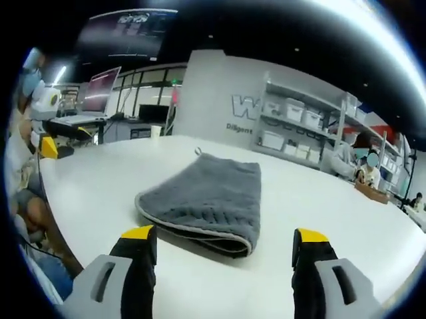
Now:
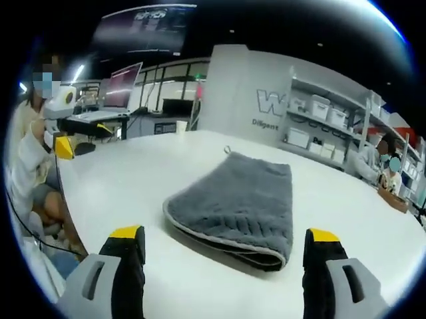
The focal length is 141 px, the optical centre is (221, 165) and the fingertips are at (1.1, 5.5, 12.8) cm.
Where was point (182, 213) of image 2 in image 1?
[152, 206]
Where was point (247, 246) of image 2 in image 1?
[211, 232]
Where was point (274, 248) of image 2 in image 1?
[238, 234]
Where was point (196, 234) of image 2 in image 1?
[164, 223]
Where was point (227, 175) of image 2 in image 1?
[197, 173]
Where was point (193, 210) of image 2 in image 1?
[163, 203]
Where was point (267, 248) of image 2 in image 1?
[231, 234]
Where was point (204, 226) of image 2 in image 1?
[171, 216]
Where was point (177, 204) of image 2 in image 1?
[147, 199]
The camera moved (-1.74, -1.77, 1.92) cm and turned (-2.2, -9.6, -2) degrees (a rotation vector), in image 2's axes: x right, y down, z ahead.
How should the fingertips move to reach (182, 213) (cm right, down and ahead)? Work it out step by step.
Match in image 1: (152, 206)
Lens distortion: large, but it has little effect on this depth
With the camera's turn undone = (152, 206) rotated by (2.2, 9.6, 2) degrees = (179, 196)
Parallax in y = 196 - 213 = -17 px
Pixels from centre = 196 - 165 = 31 px
Depth = (focal length * move down - pixels from centre * move ahead) / parallax = (141 * (-1.77) - 31 * 1.92) / (-17) = (-249.57 - 59.52) / (-17) = -309.09 / (-17) = 18.2 cm
Right of the camera ~ -5.3 cm
Down from the camera ~ 6.6 cm
Offset = (right, down, depth) - fingertips = (-5.3, 6.6, 18.2) - (1.1, 5.5, 12.8) = (-6.4, 1.1, 5.4) cm
Is that point where the fingertips would close? no
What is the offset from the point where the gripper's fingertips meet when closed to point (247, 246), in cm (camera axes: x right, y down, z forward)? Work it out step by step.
Match in image 1: (211, 232)
Lens distortion: too large to triangulate
Depth ~ 13.8 cm
Right of the camera ~ 2.9 cm
Down from the camera ~ 9.1 cm
Offset = (right, down, depth) - fingertips = (2.9, 9.1, 13.8) - (1.1, 5.5, 12.8) = (1.8, 3.6, 1.0) cm
Is that point where the fingertips would close? no
